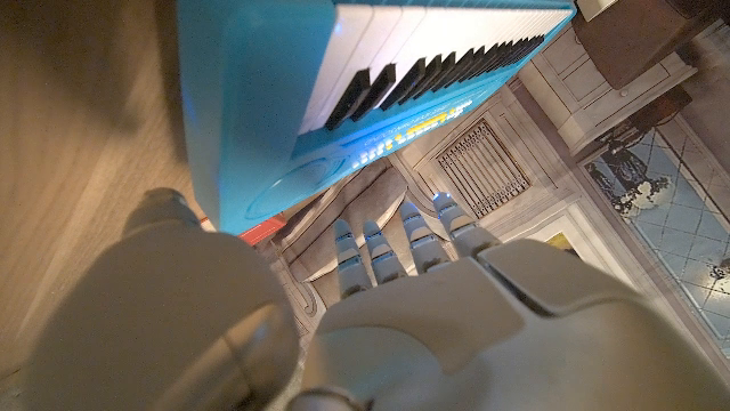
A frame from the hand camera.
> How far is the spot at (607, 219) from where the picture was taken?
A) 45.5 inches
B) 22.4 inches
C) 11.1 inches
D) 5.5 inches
B) 22.4 inches
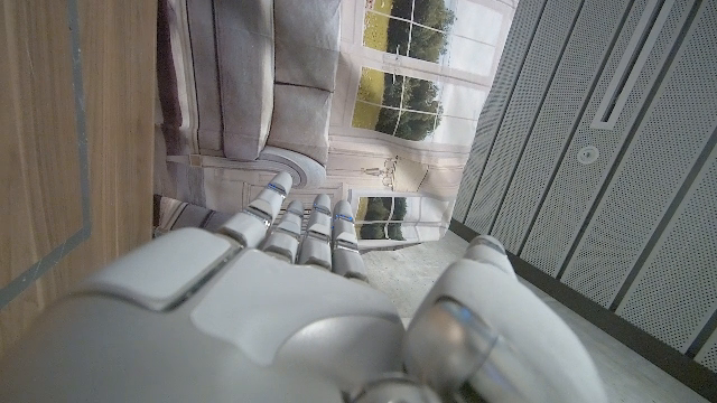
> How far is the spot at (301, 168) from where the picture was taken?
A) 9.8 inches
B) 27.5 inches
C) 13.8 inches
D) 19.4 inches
B) 27.5 inches
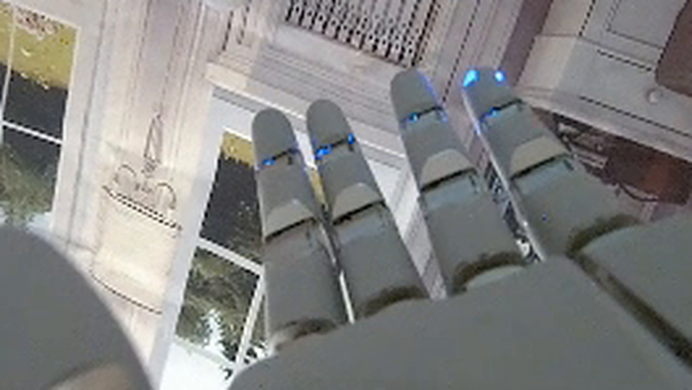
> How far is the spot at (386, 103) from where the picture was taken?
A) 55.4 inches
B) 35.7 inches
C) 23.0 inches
C) 23.0 inches
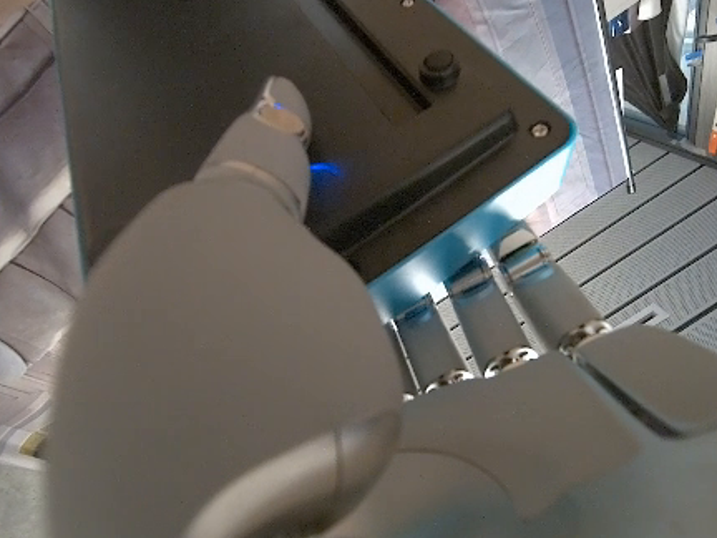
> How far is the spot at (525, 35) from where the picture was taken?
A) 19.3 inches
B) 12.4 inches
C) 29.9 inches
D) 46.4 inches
C) 29.9 inches
